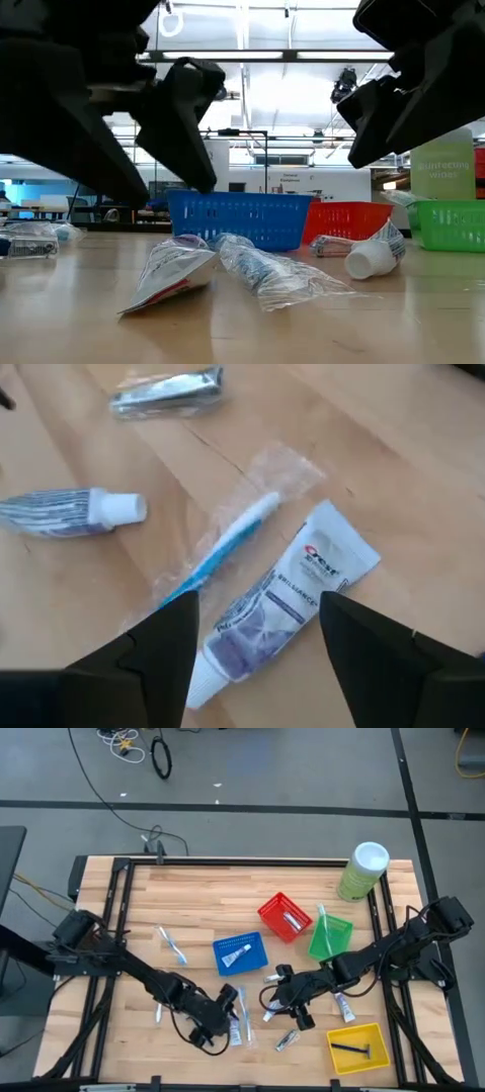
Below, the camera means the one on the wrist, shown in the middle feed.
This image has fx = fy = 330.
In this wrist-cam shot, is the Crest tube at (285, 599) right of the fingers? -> Yes
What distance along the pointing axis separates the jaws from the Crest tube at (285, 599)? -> 2.0 cm
